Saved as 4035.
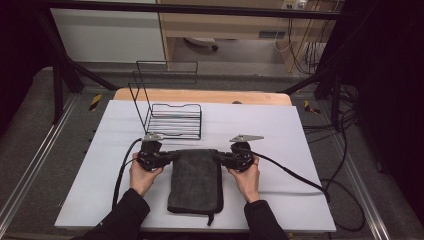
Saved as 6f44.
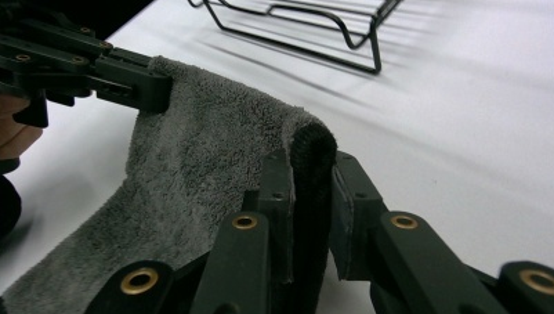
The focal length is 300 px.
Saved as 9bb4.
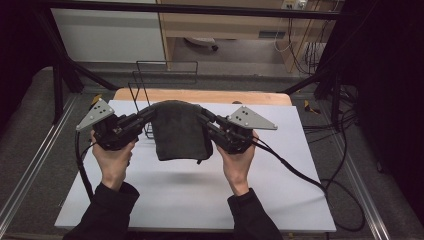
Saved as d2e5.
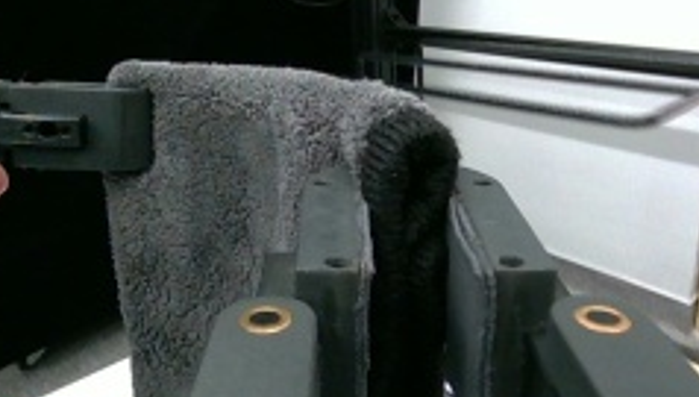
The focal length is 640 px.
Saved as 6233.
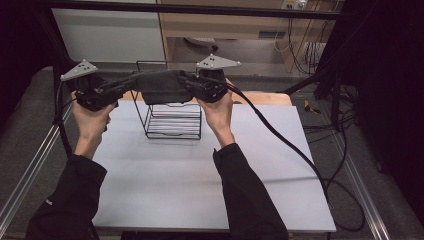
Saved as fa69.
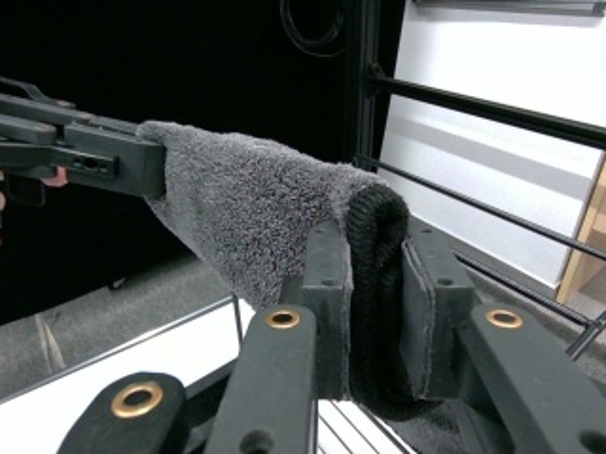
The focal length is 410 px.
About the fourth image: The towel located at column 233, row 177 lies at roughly 15.7 cm from the camera.
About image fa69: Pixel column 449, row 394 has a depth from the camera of 7.7 cm.
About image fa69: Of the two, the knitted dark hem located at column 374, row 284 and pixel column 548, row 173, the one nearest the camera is the knitted dark hem located at column 374, row 284.
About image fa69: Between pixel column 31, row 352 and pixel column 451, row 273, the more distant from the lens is pixel column 31, row 352.
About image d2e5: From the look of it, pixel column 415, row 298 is 9.5 cm from the camera.
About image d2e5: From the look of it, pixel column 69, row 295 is 138.4 cm from the camera.
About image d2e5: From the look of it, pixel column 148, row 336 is 18.8 cm from the camera.
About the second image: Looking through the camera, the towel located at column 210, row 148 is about 16.5 cm away.
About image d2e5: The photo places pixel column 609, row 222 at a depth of 155.5 cm.
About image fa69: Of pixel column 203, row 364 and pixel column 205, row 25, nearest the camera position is pixel column 203, row 364.
